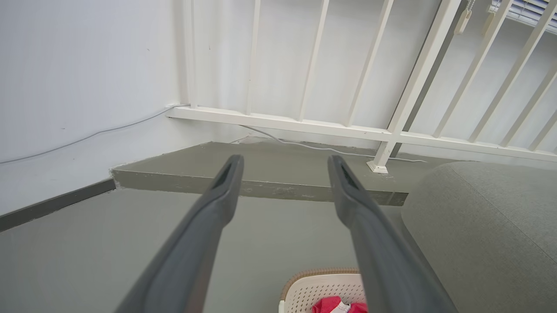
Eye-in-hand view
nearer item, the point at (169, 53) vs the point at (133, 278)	The point at (133, 278)
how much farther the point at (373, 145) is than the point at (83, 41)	23 inches
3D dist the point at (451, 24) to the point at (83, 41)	43 inches
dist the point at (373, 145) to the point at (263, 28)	29 inches
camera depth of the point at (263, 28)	33 inches
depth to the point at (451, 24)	27 inches
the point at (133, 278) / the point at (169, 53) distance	24 inches
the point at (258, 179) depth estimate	30 inches
